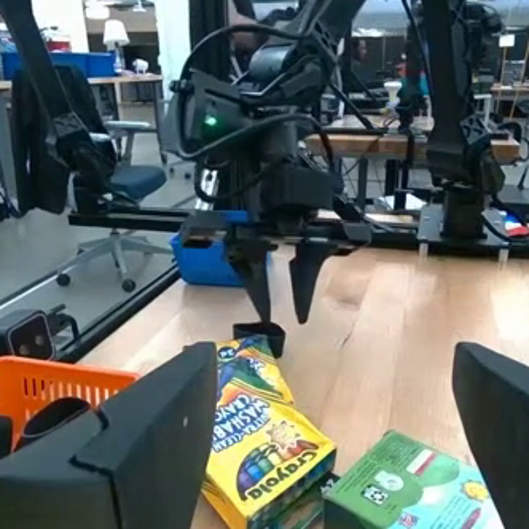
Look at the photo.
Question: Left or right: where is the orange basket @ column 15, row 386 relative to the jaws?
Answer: Left

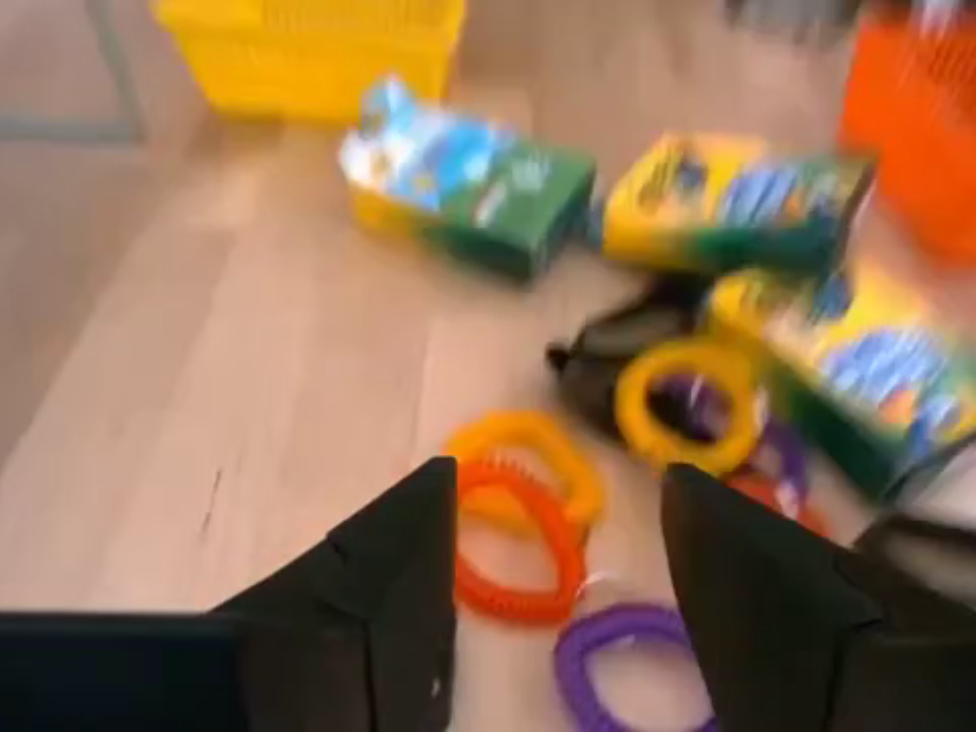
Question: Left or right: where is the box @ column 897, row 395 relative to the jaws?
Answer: Right

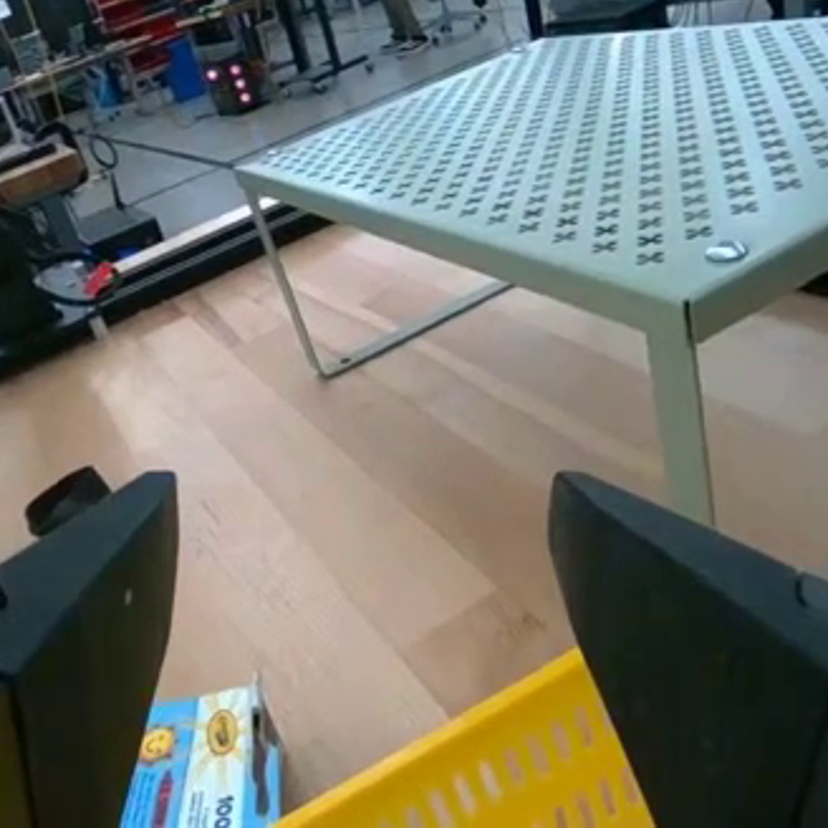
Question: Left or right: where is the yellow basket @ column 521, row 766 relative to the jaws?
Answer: Right

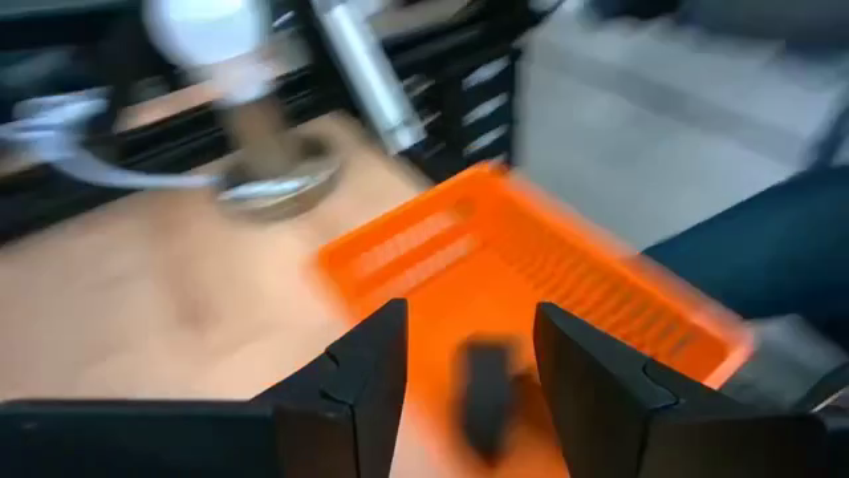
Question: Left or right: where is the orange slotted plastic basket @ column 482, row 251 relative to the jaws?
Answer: Right

